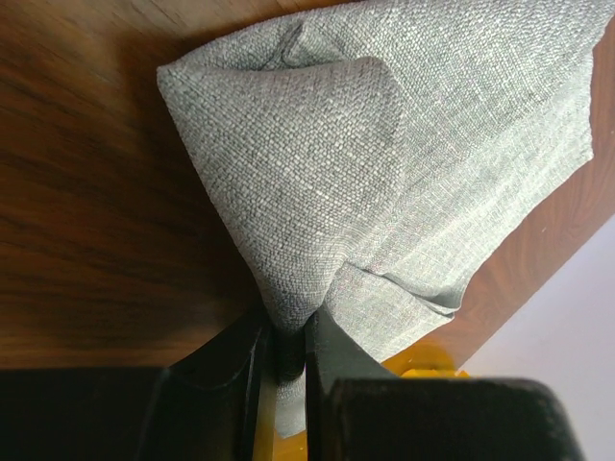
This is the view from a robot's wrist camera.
camera distance difference the surface at (182, 348) vs the surface at (36, 148) ... 7 centimetres
est. distance the surface at (182, 348) to the surface at (227, 379) ... 9 centimetres
camera range to the surface at (122, 31) ... 7 centimetres
